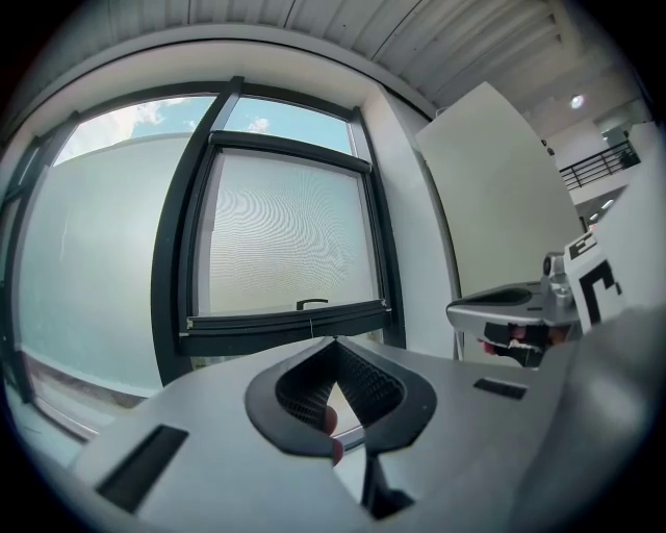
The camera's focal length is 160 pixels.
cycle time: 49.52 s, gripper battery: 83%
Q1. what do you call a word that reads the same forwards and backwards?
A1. a palindrome

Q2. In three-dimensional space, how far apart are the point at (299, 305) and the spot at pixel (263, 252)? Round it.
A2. It's about 25 centimetres.

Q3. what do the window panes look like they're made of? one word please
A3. glass

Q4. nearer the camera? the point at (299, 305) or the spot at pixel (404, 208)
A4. Should be the point at (299, 305).

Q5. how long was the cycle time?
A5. the cycle time was 49.52 s.

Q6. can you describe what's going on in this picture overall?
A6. it's a fisheye view from a gripper camera inside a building, with grey and black gripper jaws in the foreground. behind them are dark-framed windows with pale coverings and a bit of blue sky showing at the top. on the right there's a large pale panel, a second similar-looking device and a railing up in the background.

